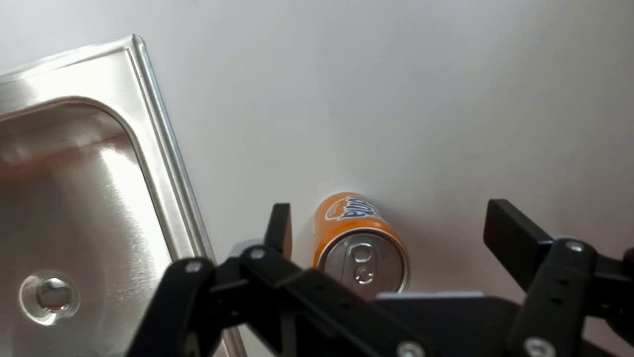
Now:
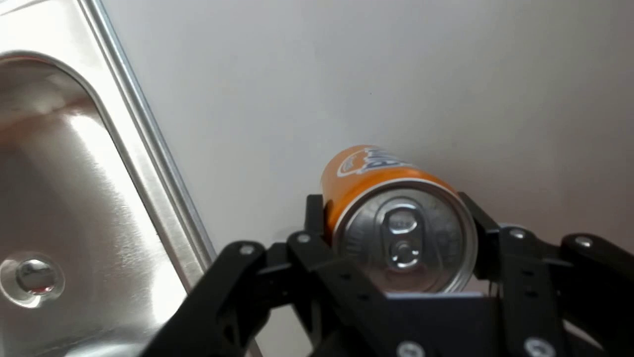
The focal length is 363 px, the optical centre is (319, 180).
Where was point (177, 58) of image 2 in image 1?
[208, 108]
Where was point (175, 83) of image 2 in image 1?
[204, 129]
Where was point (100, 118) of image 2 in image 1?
[135, 153]
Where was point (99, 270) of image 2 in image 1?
[114, 293]
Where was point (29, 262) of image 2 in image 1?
[50, 280]
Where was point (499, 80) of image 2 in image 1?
[493, 146]
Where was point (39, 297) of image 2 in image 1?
[55, 315]
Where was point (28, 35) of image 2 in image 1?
[84, 83]
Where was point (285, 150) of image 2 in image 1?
[295, 195]
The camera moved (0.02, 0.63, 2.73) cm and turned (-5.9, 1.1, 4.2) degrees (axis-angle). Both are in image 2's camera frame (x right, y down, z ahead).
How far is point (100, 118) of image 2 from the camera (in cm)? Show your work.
In image 1: (135, 153)
Lens distortion: small
Without the rotation = (135, 153) rotated by (5.9, -1.1, -4.2) degrees = (121, 129)
Parallax in x = 121 - 100 = 21 px
Pixels from centre = 121 - 319 = -198 px
Depth = (focal length * move right - pixels from centre * move ahead) / parallax = (363 * 0.02 - (-198) * 2.73) / 21 = (7.26 - (-540.54)) / 21 = 547.8 / 21 = 26.1 cm
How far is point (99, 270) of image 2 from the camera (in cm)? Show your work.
In image 1: (114, 293)
Lens distortion: small
Without the rotation = (114, 293) rotated by (5.9, -1.1, -4.2) degrees = (118, 269)
Parallax in x = 118 - 99 = 19 px
Pixels from centre = 118 - 319 = -201 px
Depth = (focal length * move right - pixels from centre * move ahead) / parallax = (363 * 0.02 - (-201) * 2.73) / 19 = (7.26 - (-548.73)) / 19 = 555.99 / 19 = 29.3 cm
